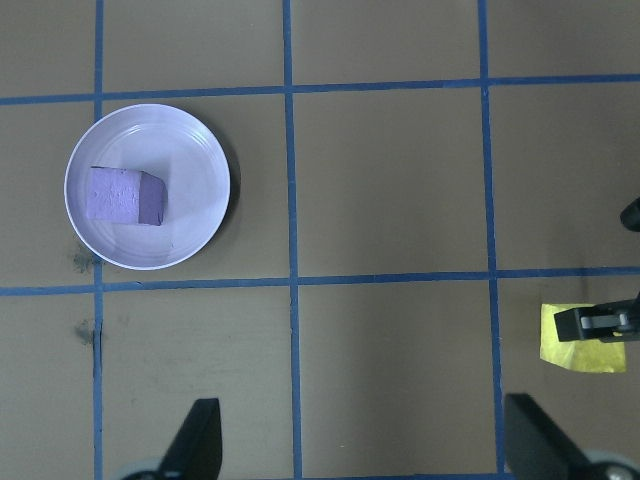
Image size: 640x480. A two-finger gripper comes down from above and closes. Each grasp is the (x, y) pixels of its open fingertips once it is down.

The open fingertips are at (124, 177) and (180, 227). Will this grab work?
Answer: No

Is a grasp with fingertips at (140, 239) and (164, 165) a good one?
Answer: Yes

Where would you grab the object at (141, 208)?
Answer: [[125, 236], [136, 161]]

